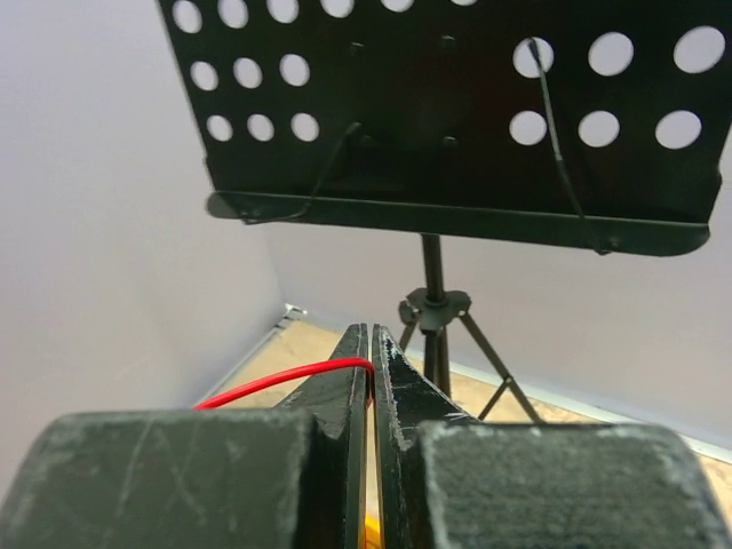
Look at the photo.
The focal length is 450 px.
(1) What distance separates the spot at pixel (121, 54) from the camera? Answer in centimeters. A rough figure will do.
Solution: around 61 cm
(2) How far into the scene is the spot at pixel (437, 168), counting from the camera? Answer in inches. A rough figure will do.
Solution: around 13 in
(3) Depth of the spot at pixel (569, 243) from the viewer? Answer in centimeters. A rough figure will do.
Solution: around 31 cm
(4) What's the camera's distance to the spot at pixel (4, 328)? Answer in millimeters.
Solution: around 561 mm
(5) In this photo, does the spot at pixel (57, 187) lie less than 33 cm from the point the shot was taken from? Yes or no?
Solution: no
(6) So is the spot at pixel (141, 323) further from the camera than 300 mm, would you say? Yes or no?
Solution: yes
